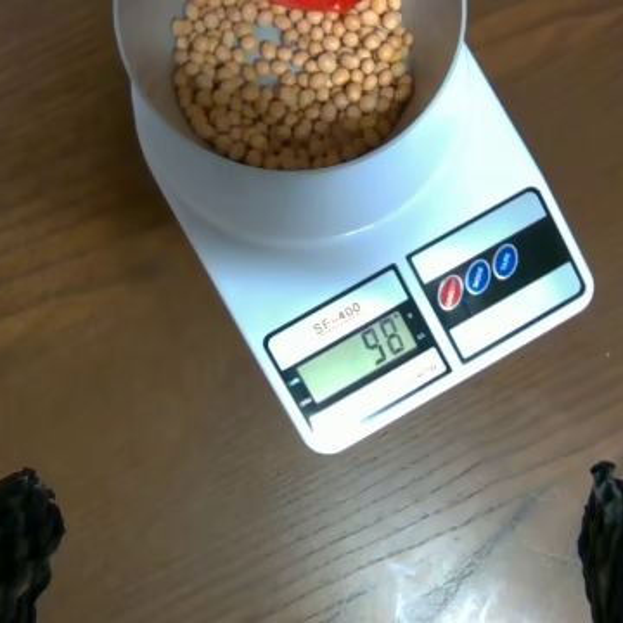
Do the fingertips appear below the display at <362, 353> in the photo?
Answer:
Yes.
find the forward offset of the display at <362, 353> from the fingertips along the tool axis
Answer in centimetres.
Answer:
14.6cm.
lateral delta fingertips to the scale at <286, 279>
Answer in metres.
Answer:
Left 0.015m.
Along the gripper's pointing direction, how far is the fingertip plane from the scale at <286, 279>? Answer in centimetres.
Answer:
15.5cm.
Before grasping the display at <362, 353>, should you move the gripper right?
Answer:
Yes.
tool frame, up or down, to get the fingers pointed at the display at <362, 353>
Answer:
Down.
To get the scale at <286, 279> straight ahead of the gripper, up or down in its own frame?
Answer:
Down.
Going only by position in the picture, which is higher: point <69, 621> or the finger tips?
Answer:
The finger tips.
